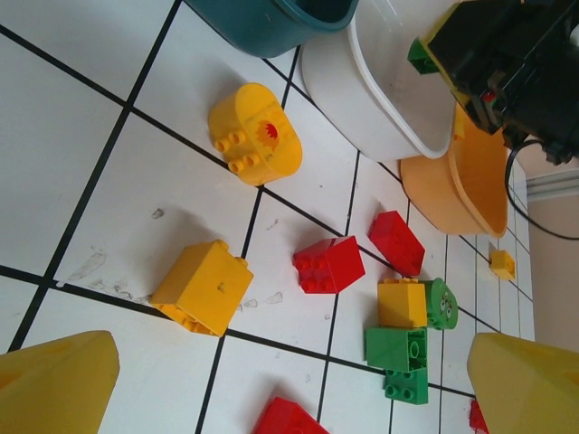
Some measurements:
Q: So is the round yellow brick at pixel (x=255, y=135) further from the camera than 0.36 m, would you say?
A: no
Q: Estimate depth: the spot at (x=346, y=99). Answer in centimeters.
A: approx. 28 cm
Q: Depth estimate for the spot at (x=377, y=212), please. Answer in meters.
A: approx. 0.36 m
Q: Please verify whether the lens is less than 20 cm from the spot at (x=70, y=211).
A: yes
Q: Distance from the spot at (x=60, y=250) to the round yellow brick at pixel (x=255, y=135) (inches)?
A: approx. 5 in
